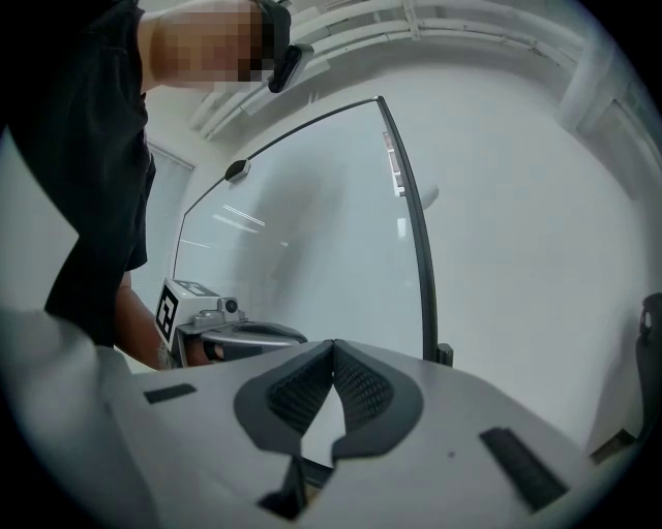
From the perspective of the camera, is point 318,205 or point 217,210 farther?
point 217,210

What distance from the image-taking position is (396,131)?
251 millimetres

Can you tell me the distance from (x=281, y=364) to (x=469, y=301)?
257 mm

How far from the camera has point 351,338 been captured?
0.230 meters

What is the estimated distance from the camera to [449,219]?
8.65 inches

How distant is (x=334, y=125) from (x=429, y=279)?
1.391ft

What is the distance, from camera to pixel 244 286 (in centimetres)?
35.8

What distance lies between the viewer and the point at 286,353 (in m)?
0.083

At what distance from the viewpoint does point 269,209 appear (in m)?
0.365

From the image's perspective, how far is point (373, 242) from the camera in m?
0.242

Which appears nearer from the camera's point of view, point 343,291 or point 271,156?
point 343,291

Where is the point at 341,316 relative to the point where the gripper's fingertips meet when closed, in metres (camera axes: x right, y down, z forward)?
(0.022, 0.033, 0.137)

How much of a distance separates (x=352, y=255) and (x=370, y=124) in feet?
1.031

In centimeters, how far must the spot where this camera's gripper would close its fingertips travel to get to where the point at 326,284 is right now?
15.9

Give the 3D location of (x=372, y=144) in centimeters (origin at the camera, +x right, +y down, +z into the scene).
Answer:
(8.4, -24.7, 27.3)

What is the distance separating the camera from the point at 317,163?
32.5 centimetres

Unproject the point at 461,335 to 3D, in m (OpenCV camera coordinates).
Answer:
(0.189, 0.105, 0.178)

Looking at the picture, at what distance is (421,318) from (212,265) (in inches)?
23.50

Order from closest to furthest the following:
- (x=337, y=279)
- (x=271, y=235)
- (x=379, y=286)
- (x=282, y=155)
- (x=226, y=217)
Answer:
(x=379, y=286) → (x=337, y=279) → (x=271, y=235) → (x=282, y=155) → (x=226, y=217)

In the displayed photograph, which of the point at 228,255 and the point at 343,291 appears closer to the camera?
the point at 343,291

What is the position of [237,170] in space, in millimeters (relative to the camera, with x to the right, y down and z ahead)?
(-333, -325, 454)

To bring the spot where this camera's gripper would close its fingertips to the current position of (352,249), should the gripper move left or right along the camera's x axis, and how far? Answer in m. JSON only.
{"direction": "right", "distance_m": 0.040}

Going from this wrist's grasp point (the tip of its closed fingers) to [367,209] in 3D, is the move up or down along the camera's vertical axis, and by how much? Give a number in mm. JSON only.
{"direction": "up", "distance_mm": 145}

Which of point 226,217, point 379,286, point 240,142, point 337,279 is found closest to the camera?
point 379,286

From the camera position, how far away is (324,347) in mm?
96

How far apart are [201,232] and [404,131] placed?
0.809m

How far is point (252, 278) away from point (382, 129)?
17.64 inches
